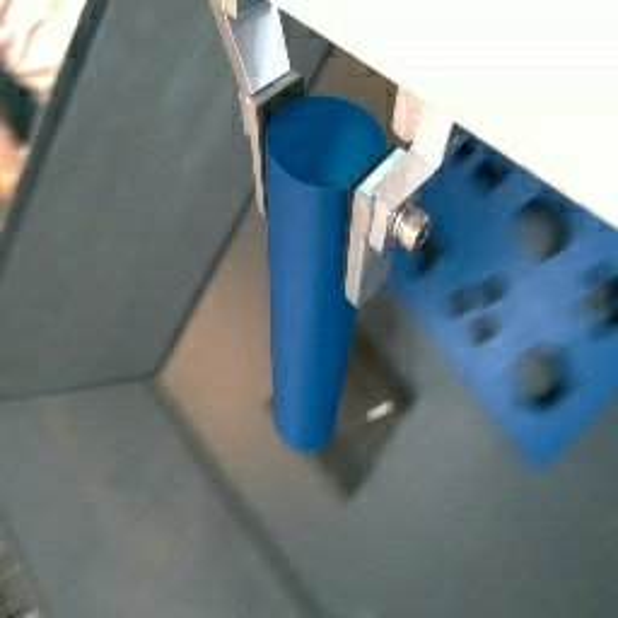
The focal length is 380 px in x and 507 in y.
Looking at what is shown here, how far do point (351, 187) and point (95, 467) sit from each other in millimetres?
475

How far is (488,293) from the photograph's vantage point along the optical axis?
343 millimetres

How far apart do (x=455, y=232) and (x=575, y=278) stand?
0.099m

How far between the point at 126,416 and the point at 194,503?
0.423 feet

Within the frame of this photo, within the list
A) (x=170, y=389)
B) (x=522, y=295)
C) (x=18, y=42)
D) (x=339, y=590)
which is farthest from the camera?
(x=18, y=42)

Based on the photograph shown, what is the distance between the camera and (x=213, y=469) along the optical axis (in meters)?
0.489

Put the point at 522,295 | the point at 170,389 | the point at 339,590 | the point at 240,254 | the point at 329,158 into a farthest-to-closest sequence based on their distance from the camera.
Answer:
the point at 170,389 → the point at 240,254 → the point at 339,590 → the point at 522,295 → the point at 329,158

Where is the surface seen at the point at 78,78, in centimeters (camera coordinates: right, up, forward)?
(-23.4, 18.1, 39.1)

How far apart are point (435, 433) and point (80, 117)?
1.489 feet

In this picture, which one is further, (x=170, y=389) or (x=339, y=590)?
(x=170, y=389)

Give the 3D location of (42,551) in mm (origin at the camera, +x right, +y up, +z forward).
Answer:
(-288, -202, 413)

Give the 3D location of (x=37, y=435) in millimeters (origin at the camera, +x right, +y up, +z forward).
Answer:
(-332, -119, 467)

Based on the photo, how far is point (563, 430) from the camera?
308 millimetres

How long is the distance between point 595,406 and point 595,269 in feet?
0.274

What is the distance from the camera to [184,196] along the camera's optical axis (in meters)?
0.453

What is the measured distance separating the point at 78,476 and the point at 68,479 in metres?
0.011

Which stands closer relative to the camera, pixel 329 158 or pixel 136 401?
pixel 329 158

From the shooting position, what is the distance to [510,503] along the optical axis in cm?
36.3

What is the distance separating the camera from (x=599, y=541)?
1.105 feet

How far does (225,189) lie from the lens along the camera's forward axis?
461 mm

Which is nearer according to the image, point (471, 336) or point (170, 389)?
point (471, 336)

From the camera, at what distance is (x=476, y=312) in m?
0.334

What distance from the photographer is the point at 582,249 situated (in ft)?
1.003
